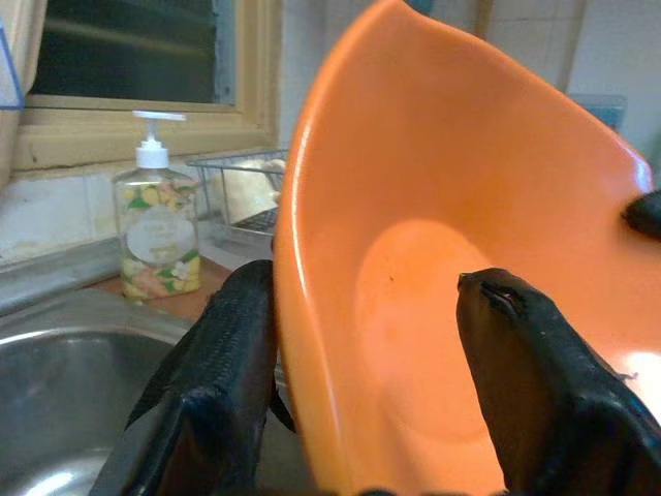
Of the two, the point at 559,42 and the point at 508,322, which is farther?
the point at 559,42

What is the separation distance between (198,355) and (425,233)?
4.94 inches

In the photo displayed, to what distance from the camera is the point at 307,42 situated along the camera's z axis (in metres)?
0.805

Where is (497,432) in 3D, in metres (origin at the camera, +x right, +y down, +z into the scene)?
(0.030, 0.034, 0.078)

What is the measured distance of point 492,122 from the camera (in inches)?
6.68

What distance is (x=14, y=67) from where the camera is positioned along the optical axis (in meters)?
0.373

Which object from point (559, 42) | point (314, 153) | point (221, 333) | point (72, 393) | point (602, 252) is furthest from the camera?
point (559, 42)

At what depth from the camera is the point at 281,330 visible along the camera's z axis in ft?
0.241

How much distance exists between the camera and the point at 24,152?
0.406 metres

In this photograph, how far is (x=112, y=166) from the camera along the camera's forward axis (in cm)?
48.8

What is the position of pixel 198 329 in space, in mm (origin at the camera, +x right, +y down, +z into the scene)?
(-23, 13, 70)

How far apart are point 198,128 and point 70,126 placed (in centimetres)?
19.7

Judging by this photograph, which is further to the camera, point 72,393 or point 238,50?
point 238,50

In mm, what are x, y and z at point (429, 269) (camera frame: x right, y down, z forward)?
(38, 7, 169)

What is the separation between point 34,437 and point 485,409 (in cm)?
41.0

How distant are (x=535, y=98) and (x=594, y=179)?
2.11 inches

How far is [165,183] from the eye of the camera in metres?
0.400

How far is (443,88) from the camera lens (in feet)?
0.474

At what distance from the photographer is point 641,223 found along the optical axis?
181 mm

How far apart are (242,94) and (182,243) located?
0.423 metres

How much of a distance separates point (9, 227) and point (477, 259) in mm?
435

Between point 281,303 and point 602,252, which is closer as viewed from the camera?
point 281,303

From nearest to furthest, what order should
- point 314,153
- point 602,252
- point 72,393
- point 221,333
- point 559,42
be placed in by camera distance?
1. point 221,333
2. point 314,153
3. point 602,252
4. point 72,393
5. point 559,42
